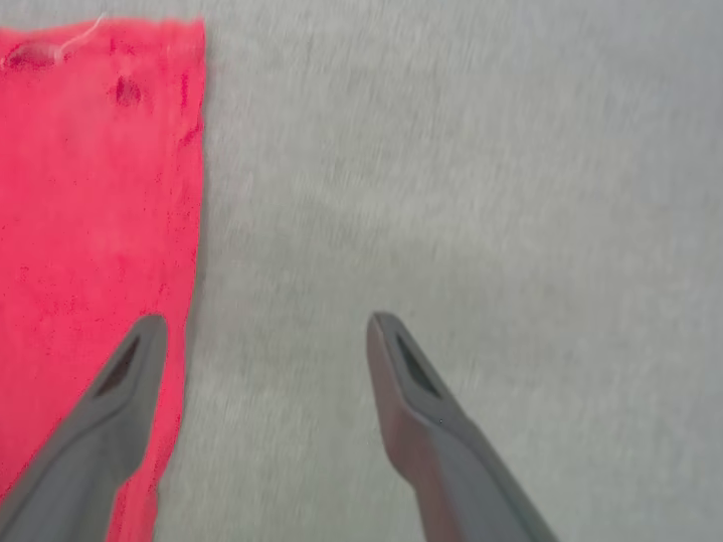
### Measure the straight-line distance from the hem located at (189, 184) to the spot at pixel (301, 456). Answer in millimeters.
123

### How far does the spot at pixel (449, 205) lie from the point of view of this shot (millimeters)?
227

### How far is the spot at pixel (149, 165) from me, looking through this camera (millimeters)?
199

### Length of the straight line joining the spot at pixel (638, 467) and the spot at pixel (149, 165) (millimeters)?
242

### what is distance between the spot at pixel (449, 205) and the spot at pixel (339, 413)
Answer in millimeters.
100

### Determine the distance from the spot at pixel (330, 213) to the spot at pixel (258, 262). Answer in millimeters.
37

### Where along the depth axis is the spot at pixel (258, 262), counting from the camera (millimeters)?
205

